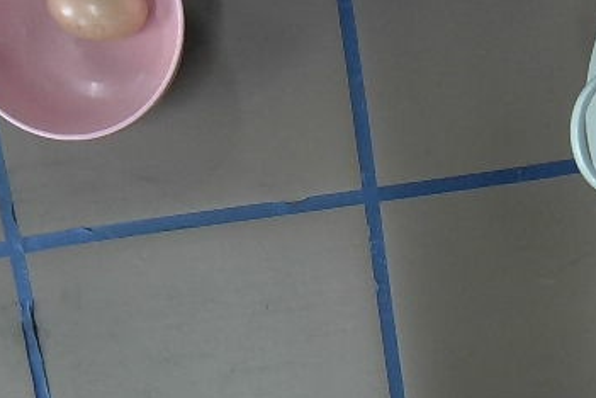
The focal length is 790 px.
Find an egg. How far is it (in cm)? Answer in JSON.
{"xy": [94, 2], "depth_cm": 46.8}
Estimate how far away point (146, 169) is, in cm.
51.7
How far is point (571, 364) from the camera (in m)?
0.532
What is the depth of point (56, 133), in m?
0.462
